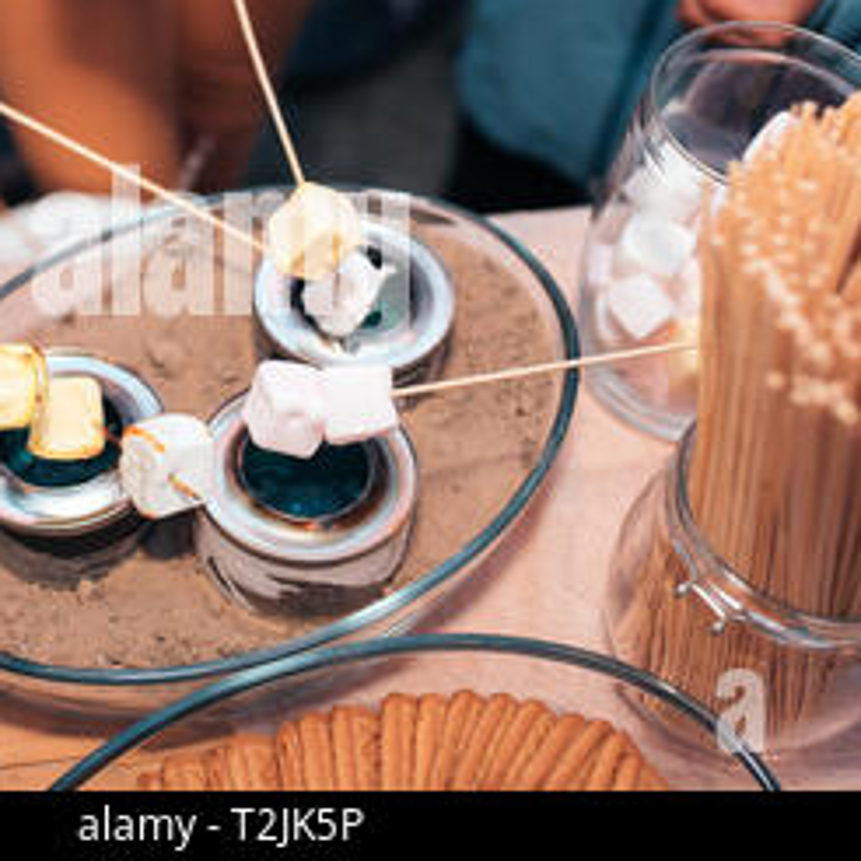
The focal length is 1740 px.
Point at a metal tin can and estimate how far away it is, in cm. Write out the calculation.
Location: (306, 540)
Opposite edges: (197, 537), (411, 526)
Size in the image = sqrt((411 - 197)^2 + (537 - 526)^2) = 214 px
Real size ≈ 7.4 cm
Distance from the camera = focal length * real size / size in the image = 1740 * 7.4 / 214 = 60.2 cm
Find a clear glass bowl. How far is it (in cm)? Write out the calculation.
Location: (432, 677)
Opposite edges: (54, 789), (726, 726)
Size in the image = sqrt((726 - 54)^2 + (789 - 726)^2) = 675 px
Real size ≈ 23.0 cm
Distance from the camera = focal length * real size / size in the image = 1740 * 23.0 / 675 = 59.3 cm
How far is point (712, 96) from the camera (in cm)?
71.2
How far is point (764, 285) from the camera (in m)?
0.487
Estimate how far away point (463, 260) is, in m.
0.728
